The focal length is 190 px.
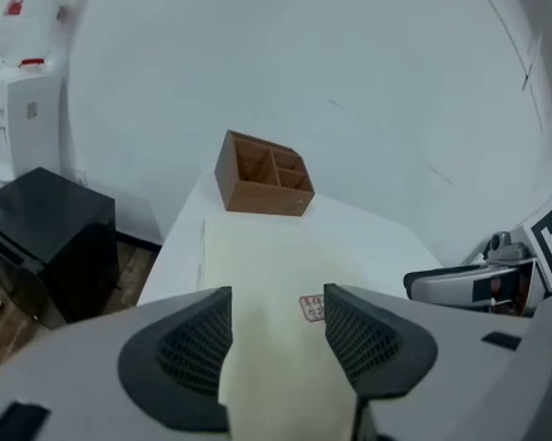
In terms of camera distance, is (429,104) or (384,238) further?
(429,104)

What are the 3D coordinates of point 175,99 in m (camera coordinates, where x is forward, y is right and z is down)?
(0.580, -0.384, -0.444)

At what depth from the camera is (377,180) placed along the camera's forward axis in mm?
883

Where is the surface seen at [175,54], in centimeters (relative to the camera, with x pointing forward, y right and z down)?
(47.9, -36.7, -57.3)

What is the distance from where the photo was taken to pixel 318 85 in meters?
0.597

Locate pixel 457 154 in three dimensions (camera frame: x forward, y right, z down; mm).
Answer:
(834, 1095, -358)

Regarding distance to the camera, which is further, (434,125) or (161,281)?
(434,125)

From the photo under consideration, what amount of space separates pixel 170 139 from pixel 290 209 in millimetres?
600

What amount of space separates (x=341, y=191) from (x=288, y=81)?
558mm

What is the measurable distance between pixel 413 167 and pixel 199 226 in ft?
3.480

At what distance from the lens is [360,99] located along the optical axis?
2.087 feet

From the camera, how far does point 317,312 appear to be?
0.632 feet

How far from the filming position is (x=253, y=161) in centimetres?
43.3

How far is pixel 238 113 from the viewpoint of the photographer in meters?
0.642

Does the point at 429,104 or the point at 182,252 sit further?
the point at 429,104

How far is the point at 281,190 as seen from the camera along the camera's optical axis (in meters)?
0.385

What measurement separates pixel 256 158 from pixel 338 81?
504mm

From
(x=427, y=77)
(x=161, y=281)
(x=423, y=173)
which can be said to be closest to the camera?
(x=161, y=281)

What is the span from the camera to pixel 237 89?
1.922 feet

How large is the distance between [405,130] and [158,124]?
109.4 cm

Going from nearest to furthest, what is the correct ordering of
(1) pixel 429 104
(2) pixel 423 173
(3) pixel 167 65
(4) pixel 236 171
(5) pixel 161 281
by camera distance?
(5) pixel 161 281, (4) pixel 236 171, (3) pixel 167 65, (1) pixel 429 104, (2) pixel 423 173

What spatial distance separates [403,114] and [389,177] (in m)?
0.325

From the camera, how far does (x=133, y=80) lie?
0.506m
